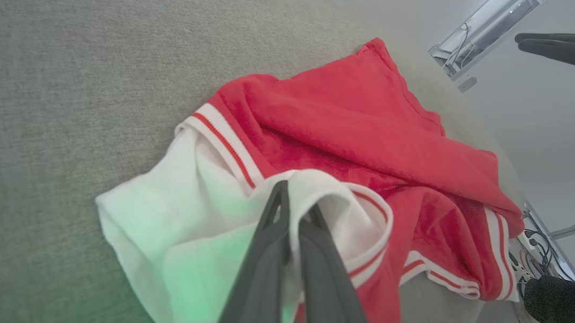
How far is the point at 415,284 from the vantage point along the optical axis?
0.603 feet

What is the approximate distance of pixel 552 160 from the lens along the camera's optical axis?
2.973 feet

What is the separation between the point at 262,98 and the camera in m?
0.151

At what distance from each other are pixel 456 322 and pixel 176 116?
239mm

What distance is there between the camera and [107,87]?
129 millimetres

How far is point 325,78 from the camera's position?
217mm

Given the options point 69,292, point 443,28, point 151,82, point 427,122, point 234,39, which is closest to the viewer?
point 69,292

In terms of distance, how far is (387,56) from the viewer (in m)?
0.314

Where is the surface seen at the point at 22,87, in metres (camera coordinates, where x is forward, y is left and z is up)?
(0.111, 0.117, 0.032)

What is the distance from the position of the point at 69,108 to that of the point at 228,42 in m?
0.113

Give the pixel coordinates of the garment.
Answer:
(329, 137)

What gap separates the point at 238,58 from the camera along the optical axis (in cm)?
18.7

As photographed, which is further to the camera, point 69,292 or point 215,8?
point 215,8

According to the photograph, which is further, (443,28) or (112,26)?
(443,28)

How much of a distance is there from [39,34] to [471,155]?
1.104 ft

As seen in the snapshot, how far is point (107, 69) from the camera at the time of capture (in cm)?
13.4

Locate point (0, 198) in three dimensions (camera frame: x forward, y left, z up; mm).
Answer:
(92, 103, -14)

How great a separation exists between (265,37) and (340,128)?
0.355ft
